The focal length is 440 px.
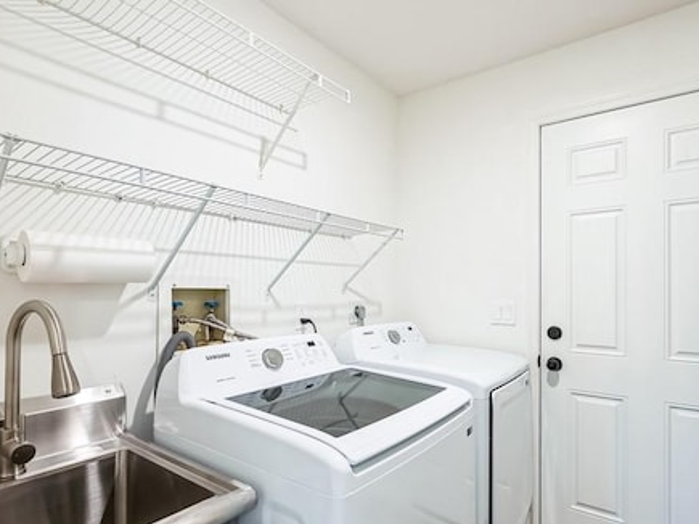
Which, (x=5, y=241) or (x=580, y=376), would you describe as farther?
(x=580, y=376)

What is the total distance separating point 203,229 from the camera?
1623mm

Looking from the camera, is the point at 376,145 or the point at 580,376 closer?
the point at 580,376

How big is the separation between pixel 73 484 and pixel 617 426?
7.18 ft

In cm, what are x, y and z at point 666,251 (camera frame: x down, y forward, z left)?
(-4, 195, -139)

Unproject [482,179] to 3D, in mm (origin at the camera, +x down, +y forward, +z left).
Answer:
(-449, 2455, -734)

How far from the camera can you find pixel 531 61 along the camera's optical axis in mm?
2352

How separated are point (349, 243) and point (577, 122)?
50.2 inches

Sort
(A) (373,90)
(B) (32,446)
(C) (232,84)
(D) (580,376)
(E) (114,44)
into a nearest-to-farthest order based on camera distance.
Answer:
1. (B) (32,446)
2. (E) (114,44)
3. (C) (232,84)
4. (D) (580,376)
5. (A) (373,90)

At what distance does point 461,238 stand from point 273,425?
1753mm

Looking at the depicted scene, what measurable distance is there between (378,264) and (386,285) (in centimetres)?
15

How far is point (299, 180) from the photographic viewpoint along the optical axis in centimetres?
205

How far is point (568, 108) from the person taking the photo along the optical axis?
2219 mm

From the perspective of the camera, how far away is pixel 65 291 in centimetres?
125

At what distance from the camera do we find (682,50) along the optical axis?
6.46ft

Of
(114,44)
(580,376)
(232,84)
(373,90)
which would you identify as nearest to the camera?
(114,44)

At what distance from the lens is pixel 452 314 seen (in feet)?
8.17

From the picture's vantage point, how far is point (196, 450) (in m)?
1.16

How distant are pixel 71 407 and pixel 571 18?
2.48 metres

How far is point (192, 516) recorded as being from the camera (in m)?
0.85

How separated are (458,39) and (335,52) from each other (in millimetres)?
614

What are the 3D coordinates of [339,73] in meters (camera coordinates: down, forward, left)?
(-0.97, 2.34, 0.05)

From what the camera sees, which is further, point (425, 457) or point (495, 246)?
point (495, 246)
